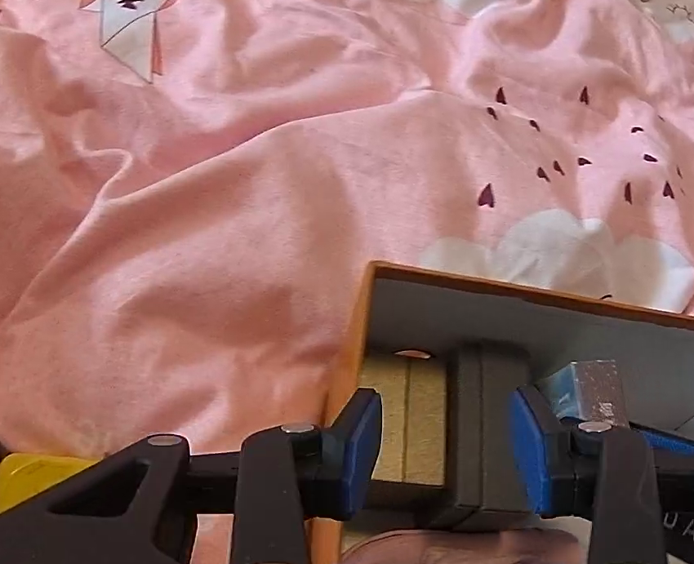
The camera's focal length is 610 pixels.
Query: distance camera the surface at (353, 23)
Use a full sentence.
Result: From where the picture was taken, the surface at (353, 23) is about 40.1 cm away.
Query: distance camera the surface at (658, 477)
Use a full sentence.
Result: From where the picture was taken, the surface at (658, 477) is about 8.2 cm away.
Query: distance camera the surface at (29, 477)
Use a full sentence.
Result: From where the picture was taken, the surface at (29, 477) is about 23.1 cm away.
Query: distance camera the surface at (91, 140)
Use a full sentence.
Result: From where the picture was taken, the surface at (91, 140) is about 30.2 cm away.
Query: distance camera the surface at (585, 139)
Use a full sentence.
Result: From where the picture was taken, the surface at (585, 139) is about 43.4 cm away.
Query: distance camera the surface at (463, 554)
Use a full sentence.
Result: From where the picture was taken, the surface at (463, 554) is about 23.7 cm away.
